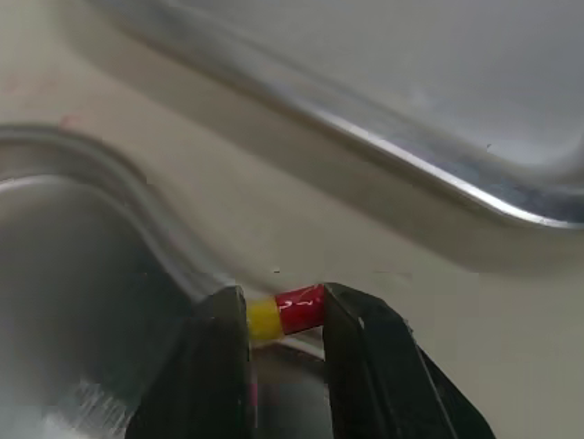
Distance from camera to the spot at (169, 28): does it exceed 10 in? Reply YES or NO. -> NO
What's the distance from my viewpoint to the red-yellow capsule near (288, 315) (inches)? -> 3.9 in
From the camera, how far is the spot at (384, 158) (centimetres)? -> 15.3 cm
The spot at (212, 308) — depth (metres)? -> 0.086 m
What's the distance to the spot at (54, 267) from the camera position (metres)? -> 0.150 m
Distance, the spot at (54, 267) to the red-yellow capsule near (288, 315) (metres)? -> 0.084 m
